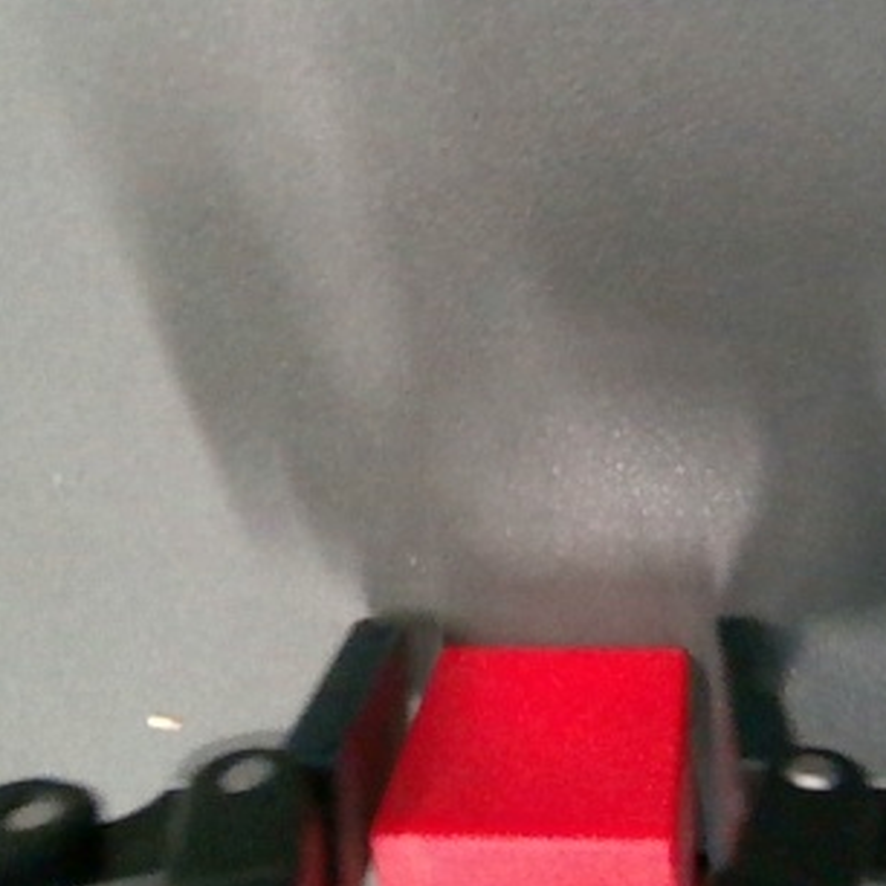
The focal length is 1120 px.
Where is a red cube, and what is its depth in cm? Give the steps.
Pixel: (537, 812)
Edge pixels: (377, 819), (690, 819)
Size in pixels = 690 - 377 = 313 px
Actual size ≈ 3.4 cm
Distance from the camera = focal length · actual size / size in pixels = 1120 · 3.4 / 313 = 12.2 cm
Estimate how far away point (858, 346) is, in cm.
13.8
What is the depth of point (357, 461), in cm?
14.8
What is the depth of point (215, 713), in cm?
16.2
